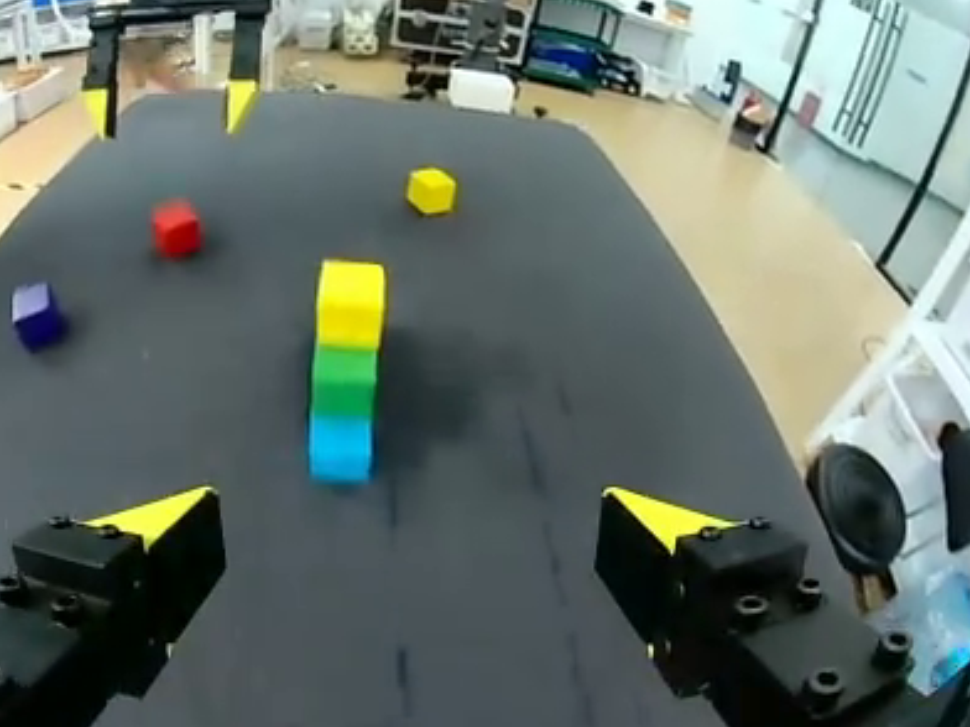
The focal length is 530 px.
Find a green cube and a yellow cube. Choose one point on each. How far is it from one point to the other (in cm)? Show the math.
Green cube: pixel (345, 369), depth ≈ 24.9 cm
Yellow cube: pixel (350, 307), depth ≈ 24.4 cm
Offset in the image plane ≈ 3.0 cm
Depth offset = 24.9 - 24.4 = 0.5 cm
Total distance = √(offset in the image plane² + depth offset²) = √(3.0² + 0.5²) = 3.0 cm
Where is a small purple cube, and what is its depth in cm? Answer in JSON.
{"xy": [35, 317], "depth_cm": 27.9}
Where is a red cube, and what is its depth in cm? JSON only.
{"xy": [179, 233], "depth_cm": 37.6}
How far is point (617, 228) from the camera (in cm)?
52.2
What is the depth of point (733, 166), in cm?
312.1
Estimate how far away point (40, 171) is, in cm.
184.9
